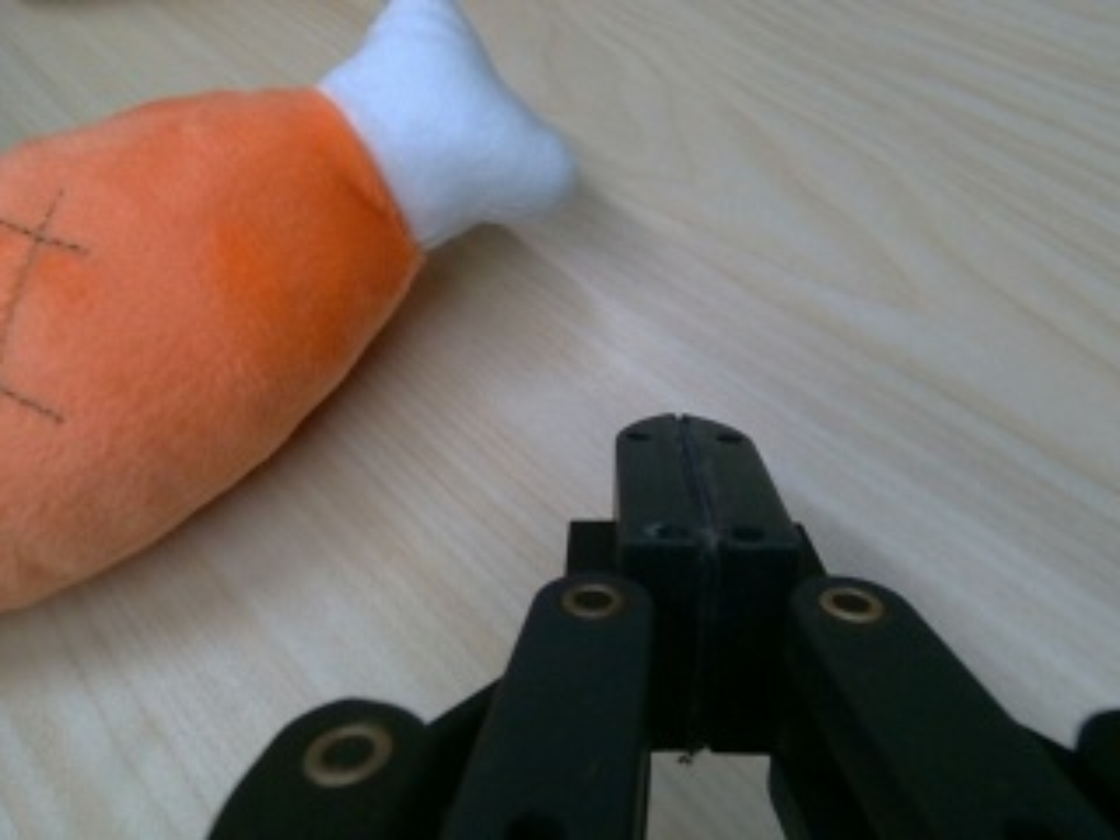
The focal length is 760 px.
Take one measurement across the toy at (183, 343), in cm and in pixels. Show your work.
True size ≈ 6.4 cm
Opposite edges: (77, 130), (248, 472)
Apparent size = √((248 - 77)² + (472 - 130)²) = 382 px
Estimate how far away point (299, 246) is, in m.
0.128
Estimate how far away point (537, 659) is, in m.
0.062
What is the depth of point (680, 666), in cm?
7.7
